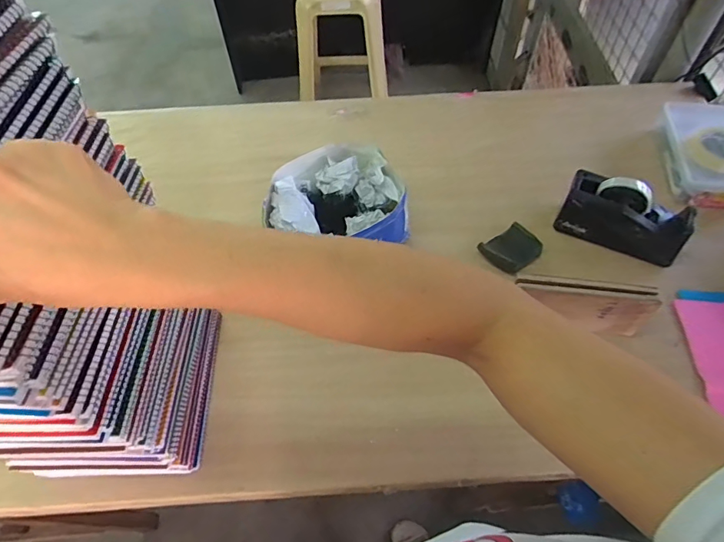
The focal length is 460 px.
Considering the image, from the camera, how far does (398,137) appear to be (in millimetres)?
1109

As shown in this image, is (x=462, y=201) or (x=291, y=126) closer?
(x=462, y=201)

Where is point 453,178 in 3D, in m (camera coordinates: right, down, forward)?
(0.203, -0.207, 1.036)

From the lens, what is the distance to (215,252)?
23.3 centimetres

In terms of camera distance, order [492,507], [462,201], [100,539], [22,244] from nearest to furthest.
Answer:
[22,244]
[462,201]
[492,507]
[100,539]

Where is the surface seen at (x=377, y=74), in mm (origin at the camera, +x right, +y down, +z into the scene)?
(79, -990, 2329)

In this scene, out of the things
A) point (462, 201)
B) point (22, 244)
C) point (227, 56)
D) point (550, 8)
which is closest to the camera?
point (22, 244)

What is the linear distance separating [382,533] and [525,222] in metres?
1.118

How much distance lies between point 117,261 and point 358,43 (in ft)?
7.191

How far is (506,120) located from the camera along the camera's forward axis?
1113 mm

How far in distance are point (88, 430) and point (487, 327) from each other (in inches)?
14.66

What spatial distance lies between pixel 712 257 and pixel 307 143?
87.0 cm

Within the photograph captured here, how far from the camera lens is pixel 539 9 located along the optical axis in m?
1.932

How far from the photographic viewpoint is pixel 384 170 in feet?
2.659

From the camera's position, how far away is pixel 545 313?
0.924 feet

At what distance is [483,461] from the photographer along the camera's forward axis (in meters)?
0.651

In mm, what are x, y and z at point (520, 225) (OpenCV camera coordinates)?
(297, -85, 867)

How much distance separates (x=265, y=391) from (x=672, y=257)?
30.99 inches

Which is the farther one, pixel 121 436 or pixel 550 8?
pixel 550 8

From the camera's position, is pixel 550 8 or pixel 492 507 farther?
pixel 550 8

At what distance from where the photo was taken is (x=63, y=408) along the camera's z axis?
39.5 centimetres

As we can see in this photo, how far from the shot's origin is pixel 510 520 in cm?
123.8

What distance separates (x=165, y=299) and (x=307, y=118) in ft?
3.094
